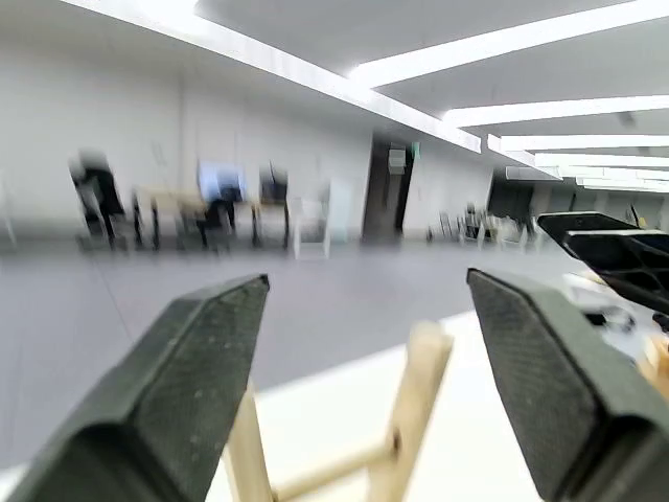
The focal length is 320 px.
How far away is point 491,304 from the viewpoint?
82 millimetres

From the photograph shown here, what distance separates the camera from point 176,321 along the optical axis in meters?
0.063

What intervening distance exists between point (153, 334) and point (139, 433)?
0.062 feet

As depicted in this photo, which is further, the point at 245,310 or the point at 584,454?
the point at 245,310

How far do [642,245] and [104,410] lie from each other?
229 mm

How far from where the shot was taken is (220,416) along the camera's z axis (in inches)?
2.81

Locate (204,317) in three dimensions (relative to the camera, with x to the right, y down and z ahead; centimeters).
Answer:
(-2.9, 1.0, 6.6)

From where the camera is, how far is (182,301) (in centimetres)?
6.9

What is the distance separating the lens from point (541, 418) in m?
0.063

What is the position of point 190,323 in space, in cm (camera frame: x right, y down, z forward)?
(-3.1, 1.1, 6.2)

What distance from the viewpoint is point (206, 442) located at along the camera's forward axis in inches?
2.58

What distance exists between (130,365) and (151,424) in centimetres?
1.1

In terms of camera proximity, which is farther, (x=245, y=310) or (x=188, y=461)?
(x=245, y=310)

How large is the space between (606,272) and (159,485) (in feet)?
0.744

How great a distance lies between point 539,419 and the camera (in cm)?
6.4

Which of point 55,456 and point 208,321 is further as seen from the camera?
point 208,321

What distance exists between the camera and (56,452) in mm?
42

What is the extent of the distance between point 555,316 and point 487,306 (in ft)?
0.070

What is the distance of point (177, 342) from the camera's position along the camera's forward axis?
5.8 centimetres

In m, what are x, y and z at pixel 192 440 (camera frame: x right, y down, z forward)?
(-0.029, 0.033, 0.060)
